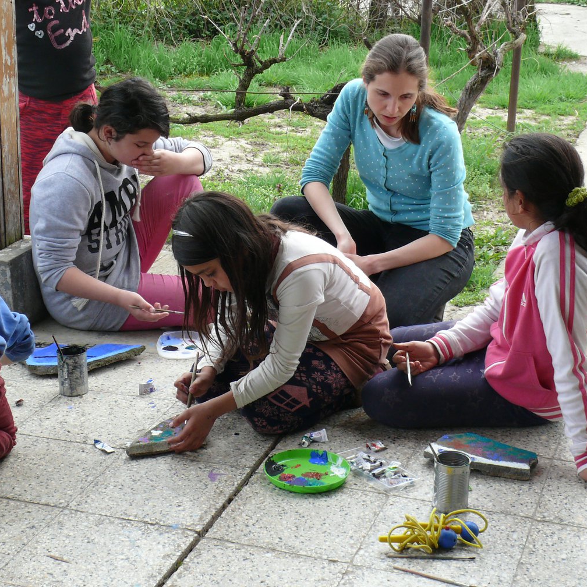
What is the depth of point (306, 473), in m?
2.564
